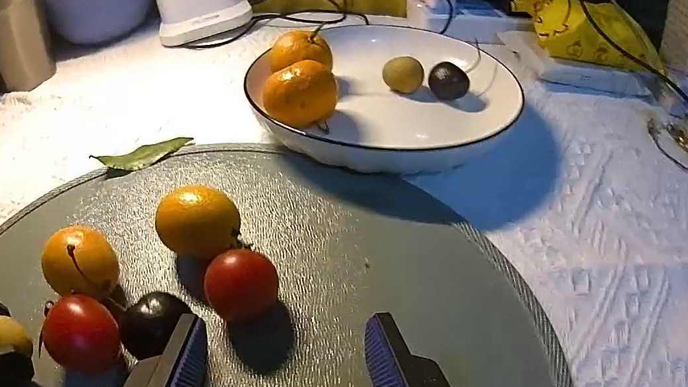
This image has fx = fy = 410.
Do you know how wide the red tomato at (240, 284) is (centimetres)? 2.7 cm
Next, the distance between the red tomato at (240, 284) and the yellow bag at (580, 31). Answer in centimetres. 32.3 cm
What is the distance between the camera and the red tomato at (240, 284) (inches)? 5.5 in
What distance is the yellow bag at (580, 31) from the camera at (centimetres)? 23.8 cm
